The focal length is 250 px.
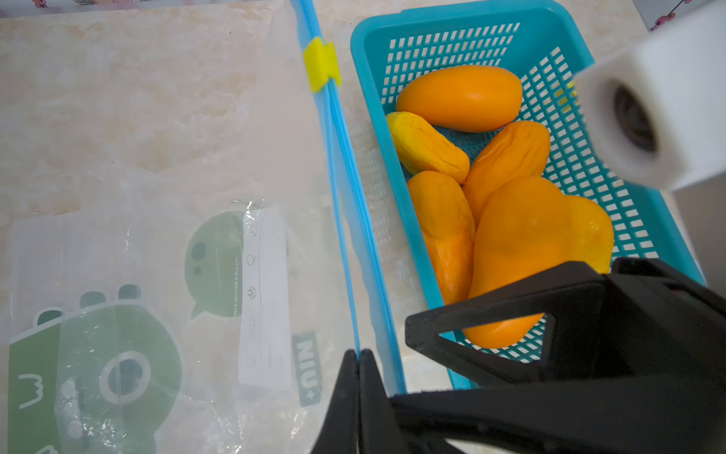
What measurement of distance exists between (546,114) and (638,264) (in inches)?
11.11

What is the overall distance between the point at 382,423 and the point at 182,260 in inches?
11.37

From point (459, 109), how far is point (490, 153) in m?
0.059

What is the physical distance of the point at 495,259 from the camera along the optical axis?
216 mm

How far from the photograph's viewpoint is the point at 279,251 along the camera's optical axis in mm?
290

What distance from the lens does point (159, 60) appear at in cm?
31.5

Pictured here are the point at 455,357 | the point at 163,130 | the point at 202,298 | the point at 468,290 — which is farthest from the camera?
the point at 163,130

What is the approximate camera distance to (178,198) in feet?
0.939

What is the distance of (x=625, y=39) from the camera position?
0.448 m

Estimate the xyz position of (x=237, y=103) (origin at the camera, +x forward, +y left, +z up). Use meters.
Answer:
(0.318, 0.153, 0.137)

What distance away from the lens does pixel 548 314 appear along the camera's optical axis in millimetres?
98

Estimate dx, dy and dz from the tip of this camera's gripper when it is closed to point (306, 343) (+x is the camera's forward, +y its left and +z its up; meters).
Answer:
(0.179, 0.057, -0.073)

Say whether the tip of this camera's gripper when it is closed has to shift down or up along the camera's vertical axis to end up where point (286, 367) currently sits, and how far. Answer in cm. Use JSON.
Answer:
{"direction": "down", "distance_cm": 9.3}

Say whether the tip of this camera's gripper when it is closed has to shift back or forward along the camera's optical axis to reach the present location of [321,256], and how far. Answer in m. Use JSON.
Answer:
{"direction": "forward", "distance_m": 0.200}

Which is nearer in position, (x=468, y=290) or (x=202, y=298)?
(x=468, y=290)

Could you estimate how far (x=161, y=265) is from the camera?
0.887 ft

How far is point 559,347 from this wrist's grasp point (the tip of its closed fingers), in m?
0.077

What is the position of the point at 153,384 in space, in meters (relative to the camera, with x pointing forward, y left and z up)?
(0.248, 0.201, -0.150)

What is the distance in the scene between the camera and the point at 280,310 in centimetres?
27.8

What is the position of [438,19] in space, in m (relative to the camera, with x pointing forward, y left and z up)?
(0.265, -0.083, 0.196)

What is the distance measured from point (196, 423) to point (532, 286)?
0.314 metres

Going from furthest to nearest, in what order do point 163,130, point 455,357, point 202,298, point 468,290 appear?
1. point 163,130
2. point 202,298
3. point 468,290
4. point 455,357

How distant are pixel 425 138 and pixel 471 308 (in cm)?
21.8

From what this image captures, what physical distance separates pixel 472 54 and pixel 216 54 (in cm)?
32.4

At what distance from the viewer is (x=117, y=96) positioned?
30.0cm

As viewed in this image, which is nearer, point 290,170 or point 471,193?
point 471,193

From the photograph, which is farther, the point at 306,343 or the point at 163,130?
the point at 163,130
